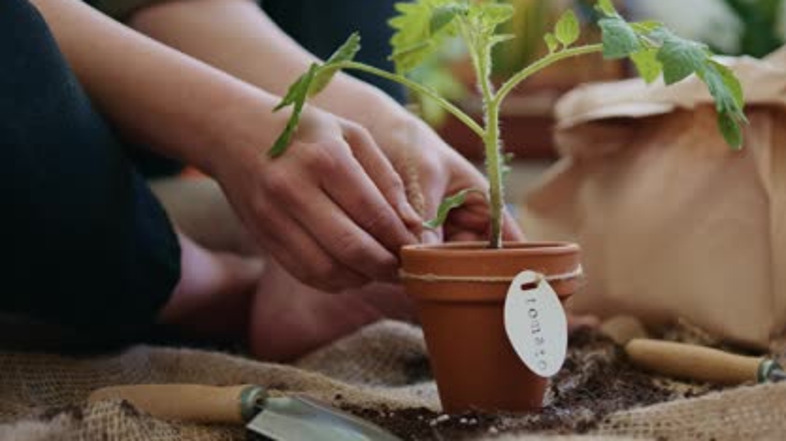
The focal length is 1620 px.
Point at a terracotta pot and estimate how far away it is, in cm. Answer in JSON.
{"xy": [479, 319], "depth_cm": 97.4}
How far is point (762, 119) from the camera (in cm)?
130.6
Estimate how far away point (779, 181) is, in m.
1.30
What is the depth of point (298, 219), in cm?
105.8
